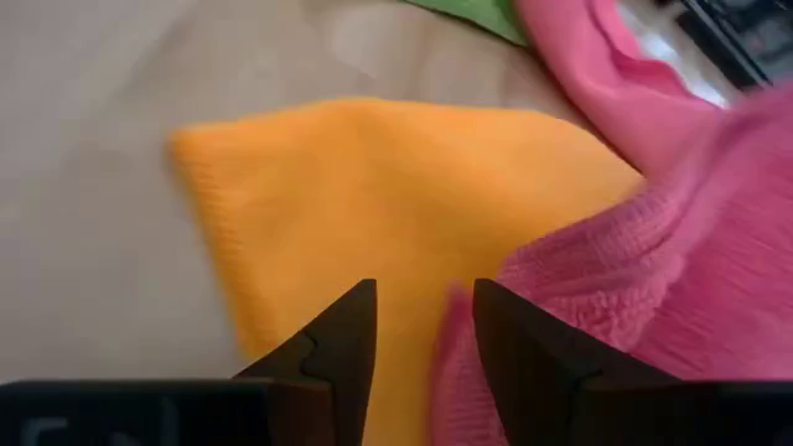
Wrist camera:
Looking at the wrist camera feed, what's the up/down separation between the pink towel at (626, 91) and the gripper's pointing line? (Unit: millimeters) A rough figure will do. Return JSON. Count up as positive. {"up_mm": 46}
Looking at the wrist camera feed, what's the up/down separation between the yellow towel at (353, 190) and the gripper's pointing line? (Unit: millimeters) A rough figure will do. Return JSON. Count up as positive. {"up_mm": 17}
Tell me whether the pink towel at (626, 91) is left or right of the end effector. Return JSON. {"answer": "right"}
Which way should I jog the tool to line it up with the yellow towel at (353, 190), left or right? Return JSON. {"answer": "left"}
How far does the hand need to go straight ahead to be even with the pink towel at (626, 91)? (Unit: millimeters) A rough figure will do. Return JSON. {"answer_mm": 188}
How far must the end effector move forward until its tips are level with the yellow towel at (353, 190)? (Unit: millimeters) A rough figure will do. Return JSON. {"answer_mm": 43}
